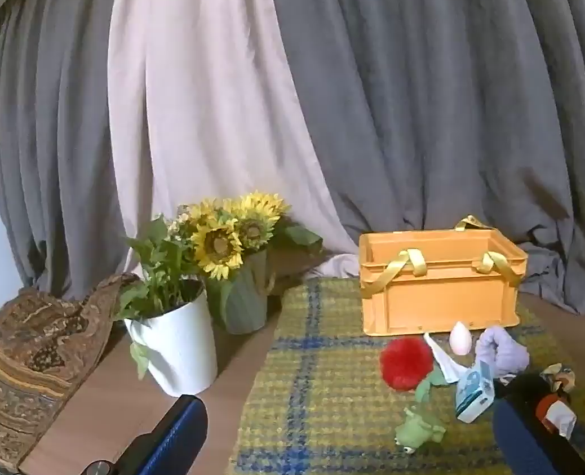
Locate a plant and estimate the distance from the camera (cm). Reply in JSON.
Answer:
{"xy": [177, 344], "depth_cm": 46.7}

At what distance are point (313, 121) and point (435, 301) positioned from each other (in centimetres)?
44.0

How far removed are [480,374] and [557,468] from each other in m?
0.368

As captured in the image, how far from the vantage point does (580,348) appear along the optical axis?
0.415 m

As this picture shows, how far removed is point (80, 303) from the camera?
0.850 m

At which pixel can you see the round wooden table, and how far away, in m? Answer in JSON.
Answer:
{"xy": [129, 412], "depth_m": 0.477}

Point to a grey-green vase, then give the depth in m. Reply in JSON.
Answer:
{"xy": [242, 299], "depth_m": 0.650}

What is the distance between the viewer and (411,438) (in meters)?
0.315

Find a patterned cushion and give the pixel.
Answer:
(22, 367)

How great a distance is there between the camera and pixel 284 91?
0.729 metres

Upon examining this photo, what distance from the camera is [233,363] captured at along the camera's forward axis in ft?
1.880

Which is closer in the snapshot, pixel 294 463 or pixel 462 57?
pixel 294 463

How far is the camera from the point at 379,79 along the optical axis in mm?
621

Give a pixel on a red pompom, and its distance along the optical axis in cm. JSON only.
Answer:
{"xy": [406, 362], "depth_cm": 40.9}

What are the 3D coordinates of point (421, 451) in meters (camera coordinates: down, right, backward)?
(0.238, 0.141, -0.316)

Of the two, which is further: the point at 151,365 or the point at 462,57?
the point at 462,57

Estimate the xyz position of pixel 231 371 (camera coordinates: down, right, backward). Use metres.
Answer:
(0.221, -0.109, -0.550)

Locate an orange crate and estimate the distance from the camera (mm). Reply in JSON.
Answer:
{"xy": [442, 282], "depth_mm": 527}

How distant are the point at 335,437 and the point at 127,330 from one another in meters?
0.621

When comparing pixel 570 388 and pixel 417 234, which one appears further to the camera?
pixel 417 234

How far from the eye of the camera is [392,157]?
676mm

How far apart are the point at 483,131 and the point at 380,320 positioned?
464mm

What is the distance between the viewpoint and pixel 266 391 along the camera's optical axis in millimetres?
475
